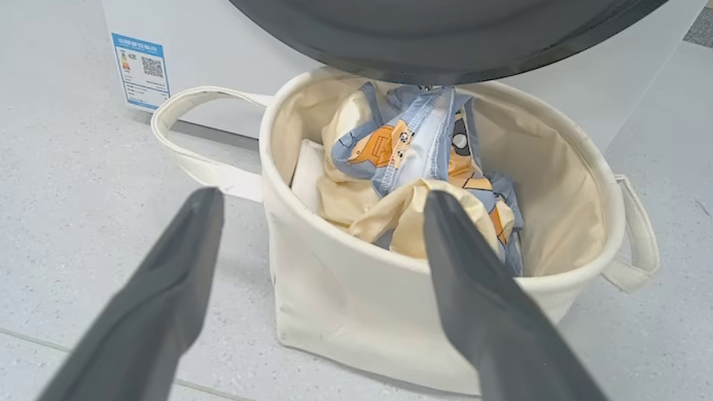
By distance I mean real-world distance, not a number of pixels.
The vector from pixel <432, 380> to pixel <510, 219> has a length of 6.6 inches.
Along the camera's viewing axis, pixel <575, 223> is 17.5 inches out.
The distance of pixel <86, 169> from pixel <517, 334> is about 27.0 inches.
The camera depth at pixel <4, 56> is 30.4 inches.
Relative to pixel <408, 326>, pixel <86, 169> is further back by 8.5 inches.
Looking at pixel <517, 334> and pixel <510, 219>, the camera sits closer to pixel <517, 334>.
